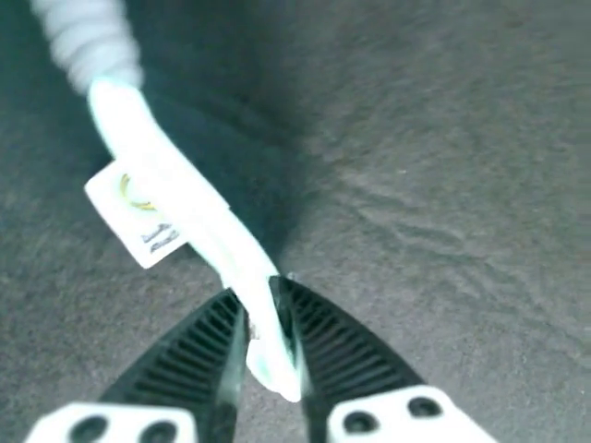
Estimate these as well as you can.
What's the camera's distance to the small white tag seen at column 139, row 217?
126 mm

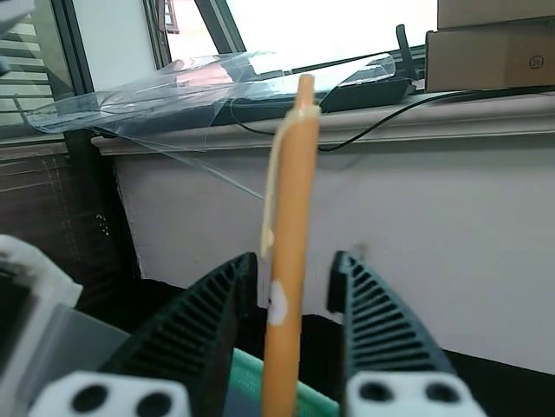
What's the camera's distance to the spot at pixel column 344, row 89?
410 mm

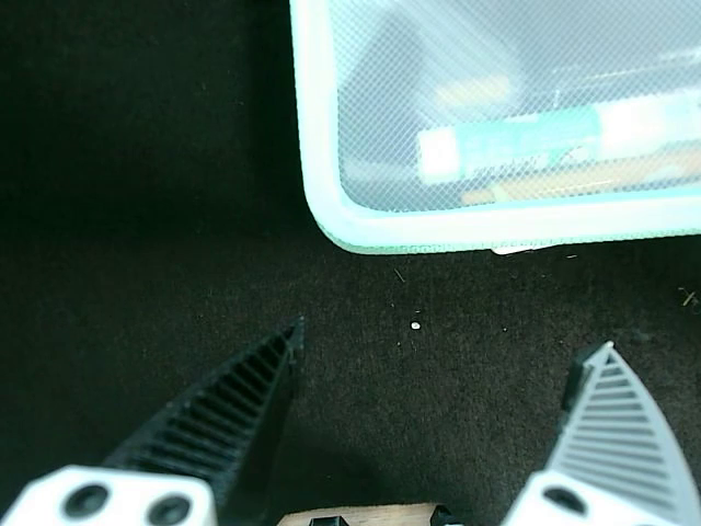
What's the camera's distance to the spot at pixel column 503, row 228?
153 mm

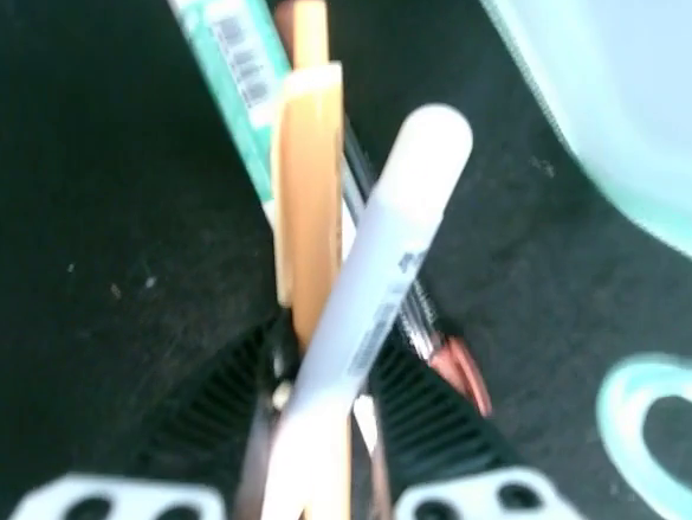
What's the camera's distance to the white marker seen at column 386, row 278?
105 mm

